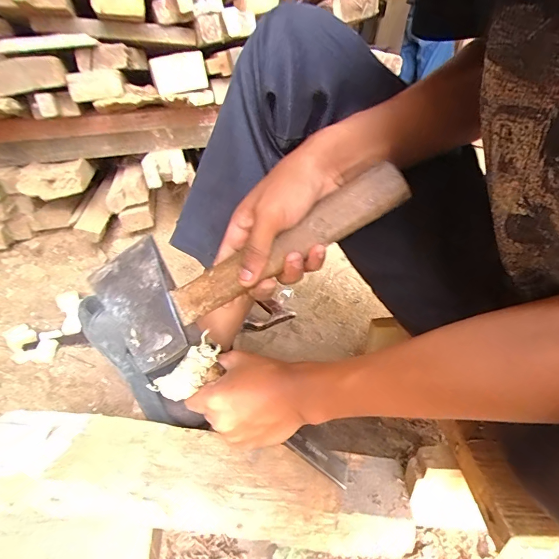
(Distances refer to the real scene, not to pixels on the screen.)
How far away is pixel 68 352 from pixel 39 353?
52 mm

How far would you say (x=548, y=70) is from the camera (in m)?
0.154

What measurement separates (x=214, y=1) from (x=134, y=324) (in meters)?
0.829

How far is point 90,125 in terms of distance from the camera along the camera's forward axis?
914 millimetres

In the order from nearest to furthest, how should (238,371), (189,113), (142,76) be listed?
(238,371) → (142,76) → (189,113)

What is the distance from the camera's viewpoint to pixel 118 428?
0.376 m

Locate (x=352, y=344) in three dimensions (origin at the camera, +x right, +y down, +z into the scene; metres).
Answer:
(0.128, 0.114, 0.649)

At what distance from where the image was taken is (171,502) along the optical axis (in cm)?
33.0

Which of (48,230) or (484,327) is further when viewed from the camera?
(48,230)

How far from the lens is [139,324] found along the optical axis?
0.315m

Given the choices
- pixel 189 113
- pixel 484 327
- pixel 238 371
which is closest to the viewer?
pixel 484 327

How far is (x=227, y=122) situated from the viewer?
40.3cm

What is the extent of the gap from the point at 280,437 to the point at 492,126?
0.930 ft

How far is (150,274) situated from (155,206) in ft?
2.553

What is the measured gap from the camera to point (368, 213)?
0.285 meters

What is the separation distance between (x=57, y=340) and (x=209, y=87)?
655 mm

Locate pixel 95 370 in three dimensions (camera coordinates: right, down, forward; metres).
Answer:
(-0.317, 0.156, 0.638)

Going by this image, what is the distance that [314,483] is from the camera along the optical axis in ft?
1.166

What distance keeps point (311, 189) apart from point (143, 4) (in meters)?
0.837

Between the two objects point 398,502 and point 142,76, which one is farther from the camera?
point 142,76

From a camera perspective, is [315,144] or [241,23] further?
[241,23]

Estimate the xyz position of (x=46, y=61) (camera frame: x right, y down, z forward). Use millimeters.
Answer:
(-477, -447, 756)

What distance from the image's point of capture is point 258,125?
37.5 centimetres
